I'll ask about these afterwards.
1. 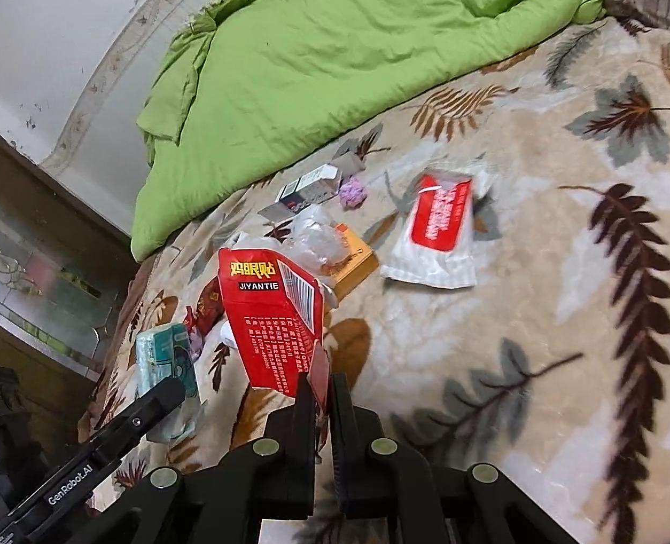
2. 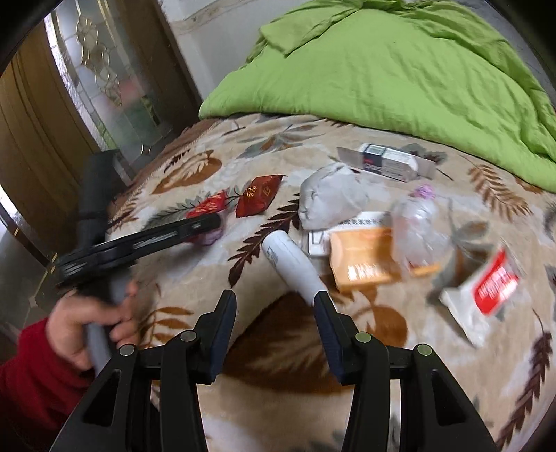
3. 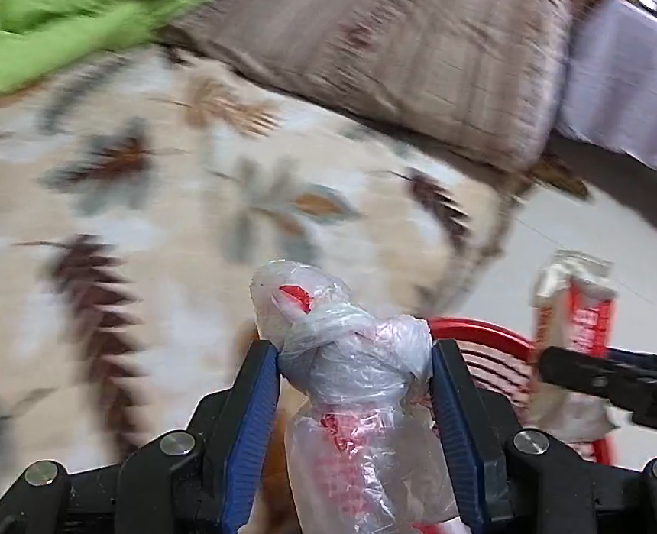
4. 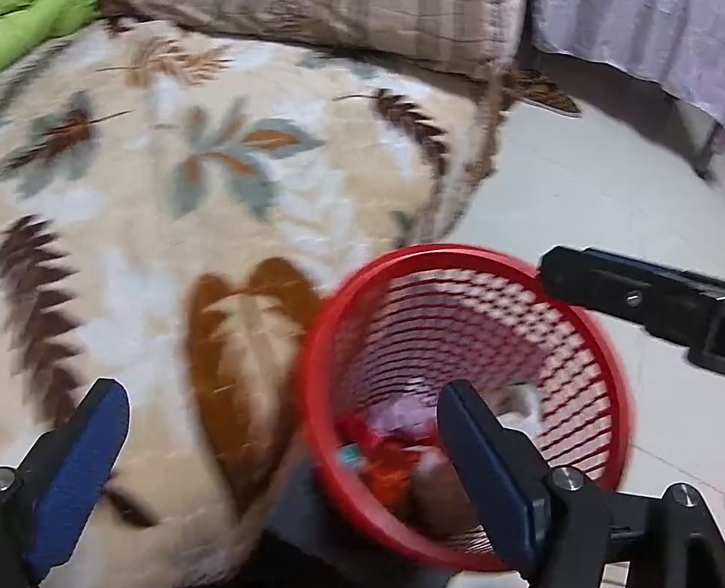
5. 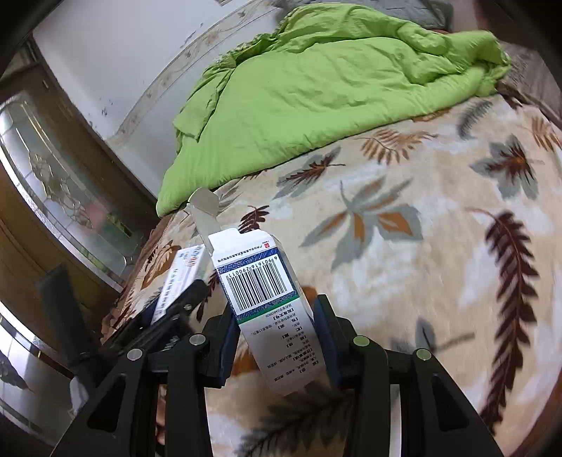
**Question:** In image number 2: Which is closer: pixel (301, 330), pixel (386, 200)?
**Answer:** Pixel (301, 330).

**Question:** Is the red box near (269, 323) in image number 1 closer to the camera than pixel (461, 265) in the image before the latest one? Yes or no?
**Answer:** Yes.

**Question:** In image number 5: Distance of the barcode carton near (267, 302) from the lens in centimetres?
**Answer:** 10.2cm.

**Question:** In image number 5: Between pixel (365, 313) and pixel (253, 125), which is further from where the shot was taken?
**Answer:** Pixel (253, 125).

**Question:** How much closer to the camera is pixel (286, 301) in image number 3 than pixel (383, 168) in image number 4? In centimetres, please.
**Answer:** 24.2cm.

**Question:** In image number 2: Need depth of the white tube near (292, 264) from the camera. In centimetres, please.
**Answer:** 18.8cm.

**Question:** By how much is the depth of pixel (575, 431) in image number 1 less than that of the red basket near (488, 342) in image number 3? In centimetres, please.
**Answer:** 24.3cm.

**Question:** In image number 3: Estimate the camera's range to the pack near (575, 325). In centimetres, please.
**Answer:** 22.6cm.

